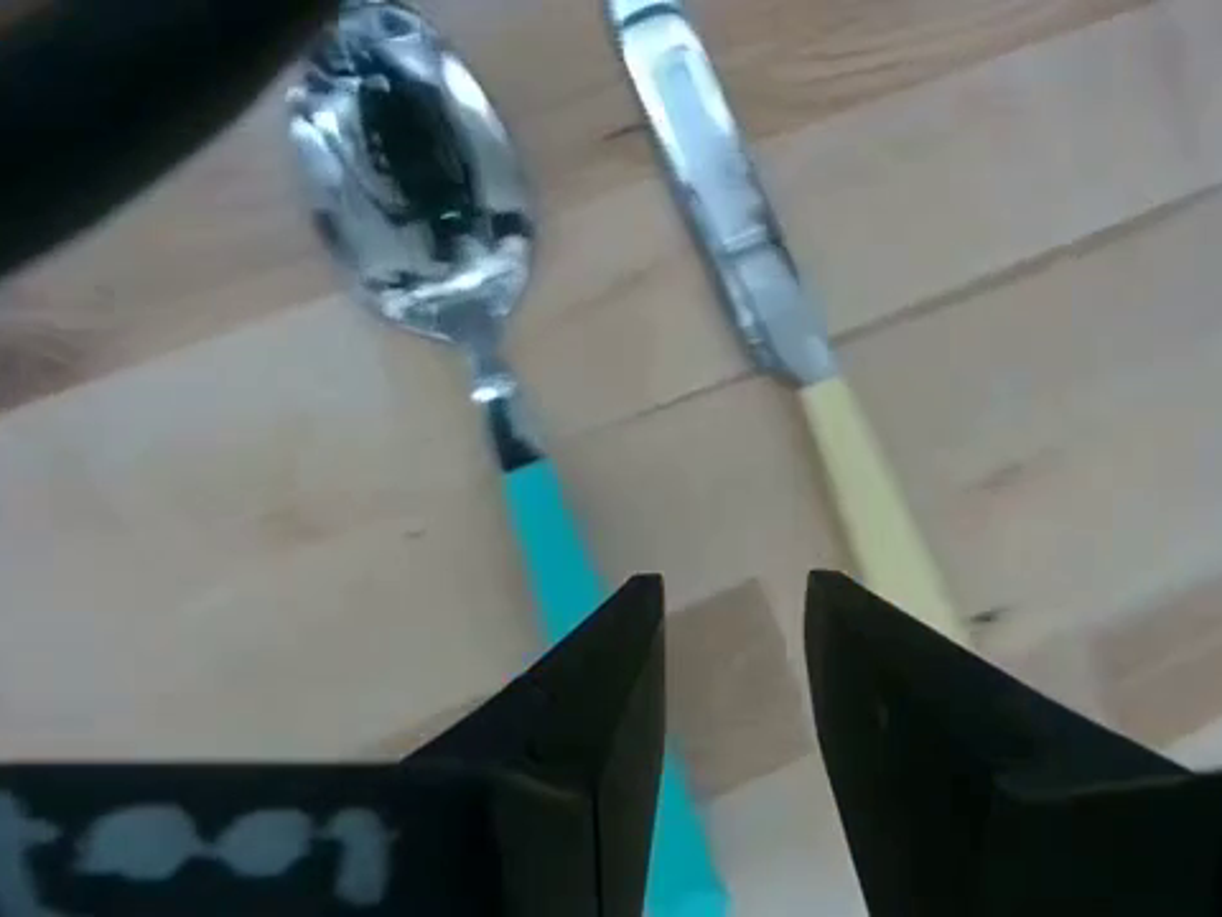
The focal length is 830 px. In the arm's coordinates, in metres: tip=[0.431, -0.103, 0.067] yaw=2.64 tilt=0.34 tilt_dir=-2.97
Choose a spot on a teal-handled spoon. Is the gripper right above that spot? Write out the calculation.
Teal-handled spoon: pixel (518, 497)
Where the gripper would land: (629, 511)
Error right in the picture ≈ -0.024 m
Error up in the picture ≈ 0.006 m
Picture right, in the arm's axes = (cos(yaw), sin(yaw)) = (cos(2.64), sin(2.64)) = (-0.877, 0.481)
Picture up, in the arm's axes = (-sin(yaw), cos(yaw)) = (-0.481, -0.877)
Move = error right * picture right + error up * picture up = -0.024 * (-0.877, 0.481) + 0.006 * (-0.481, -0.877) = (0.018, -0.017) m
New position = tip + move = (0.431, -0.103) + (0.018, -0.017) = (0.449, -0.120) m
Length of the move = sqrt(0.018^2 + (-0.017)^2) = 0.025 m
Lined up (within 0.02 m)? 0.025 >= 0.02, so no
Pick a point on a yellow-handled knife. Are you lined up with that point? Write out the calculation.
Yellow-handled knife: pixel (831, 459)
Where the gripper would land: (629, 511)
Error right in the picture ≈ 0.043 m
Error up in the picture ≈ 0.011 m
Picture right, in the arm's axes = (cos(yaw), sin(yaw)) = (cos(2.64), sin(2.64)) = (-0.877, 0.481)
Picture up, in the arm's axes = (-sin(yaw), cos(yaw)) = (-0.481, -0.877)
Move = error right * picture right + error up * picture up = 0.043 * (-0.877, 0.481) + 0.011 * (-0.481, -0.877) = (-0.043, 0.011) m
New position = tip + move = (0.431, -0.103) + (-0.043, 0.011) = (0.388, -0.092) m
Length of the move = sqrt((-0.043)^2 + 0.011^2) = 0.044 m
Lined up (within 0.02 m)? 0.044 >= 0.02, so no
